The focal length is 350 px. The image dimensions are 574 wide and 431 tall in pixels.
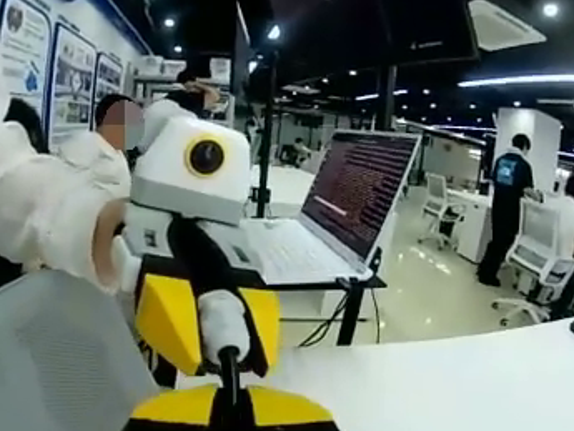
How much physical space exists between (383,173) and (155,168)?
0.463m

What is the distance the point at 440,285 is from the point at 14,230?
3.374m

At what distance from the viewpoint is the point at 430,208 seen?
4.426m

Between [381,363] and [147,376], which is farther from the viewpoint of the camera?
[381,363]

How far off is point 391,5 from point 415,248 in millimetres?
4006

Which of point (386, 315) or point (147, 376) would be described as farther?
point (386, 315)

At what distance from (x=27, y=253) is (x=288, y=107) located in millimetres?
4835

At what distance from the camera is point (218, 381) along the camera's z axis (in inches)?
18.38

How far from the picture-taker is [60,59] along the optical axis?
203.5 centimetres

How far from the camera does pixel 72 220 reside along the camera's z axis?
0.829 feet

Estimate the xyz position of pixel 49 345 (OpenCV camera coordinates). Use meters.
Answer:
(-0.200, 0.110, 0.234)

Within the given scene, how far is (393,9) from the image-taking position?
46.6 cm

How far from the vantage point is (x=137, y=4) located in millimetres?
3135

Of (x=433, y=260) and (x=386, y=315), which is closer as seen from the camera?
(x=386, y=315)

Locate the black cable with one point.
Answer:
(227,371)

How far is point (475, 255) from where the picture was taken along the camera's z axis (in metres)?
3.726

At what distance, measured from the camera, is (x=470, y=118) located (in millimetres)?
5374

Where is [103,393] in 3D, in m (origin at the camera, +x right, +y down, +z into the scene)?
(-0.177, 0.178, 0.282)
